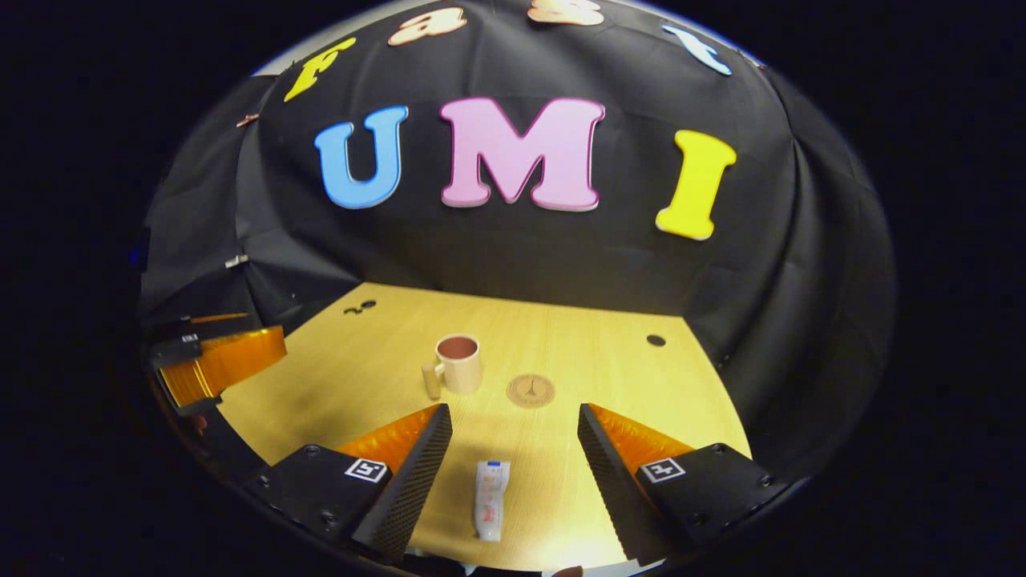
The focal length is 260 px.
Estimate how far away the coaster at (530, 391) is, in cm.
46.2
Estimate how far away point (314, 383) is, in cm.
39.5
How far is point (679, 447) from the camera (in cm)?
7.7
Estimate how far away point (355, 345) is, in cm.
52.9
